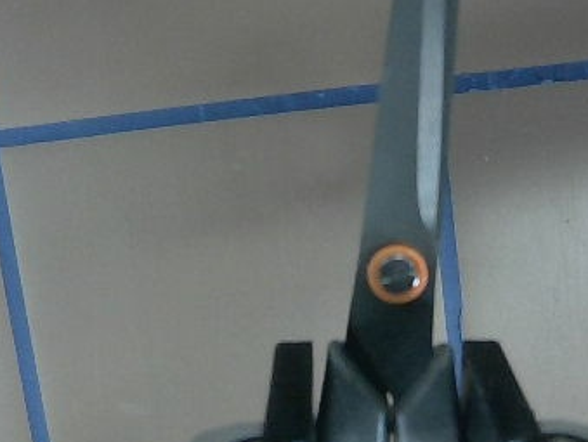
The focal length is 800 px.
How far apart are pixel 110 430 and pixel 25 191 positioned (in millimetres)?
141

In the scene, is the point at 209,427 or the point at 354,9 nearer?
the point at 354,9

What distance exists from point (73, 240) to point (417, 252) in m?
0.341

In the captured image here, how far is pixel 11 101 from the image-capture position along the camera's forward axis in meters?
0.433

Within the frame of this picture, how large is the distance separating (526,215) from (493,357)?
279 mm

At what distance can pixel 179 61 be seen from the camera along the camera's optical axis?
421 mm

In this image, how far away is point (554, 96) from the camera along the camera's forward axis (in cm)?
40.8

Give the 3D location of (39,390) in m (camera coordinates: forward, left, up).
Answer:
(0.461, 0.142, -0.094)

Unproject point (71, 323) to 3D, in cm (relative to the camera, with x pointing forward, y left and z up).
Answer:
(45.3, 12.2, -5.6)

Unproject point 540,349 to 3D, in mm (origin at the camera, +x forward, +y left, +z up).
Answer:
(430, -132, -68)

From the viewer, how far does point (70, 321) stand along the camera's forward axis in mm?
453

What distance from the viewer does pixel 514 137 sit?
0.413 meters

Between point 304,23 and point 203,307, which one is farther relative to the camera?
point 203,307

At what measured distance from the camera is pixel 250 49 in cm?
41.7

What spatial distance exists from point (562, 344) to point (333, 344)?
0.320m

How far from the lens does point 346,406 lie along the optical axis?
0.138 metres

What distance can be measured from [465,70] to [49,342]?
0.271 m

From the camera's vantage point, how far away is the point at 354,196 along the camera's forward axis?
16.77 inches

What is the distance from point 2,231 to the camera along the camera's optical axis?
447mm
